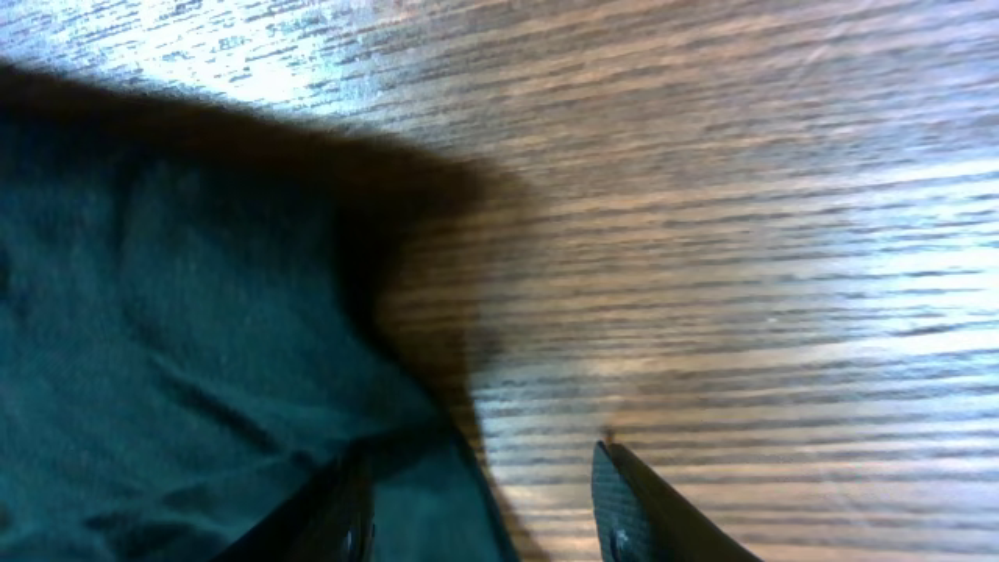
Expressed in the hand's own frame, the displacement to the black garment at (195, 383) is 6.0cm to the left, 1.0cm up and 1.1cm forward.
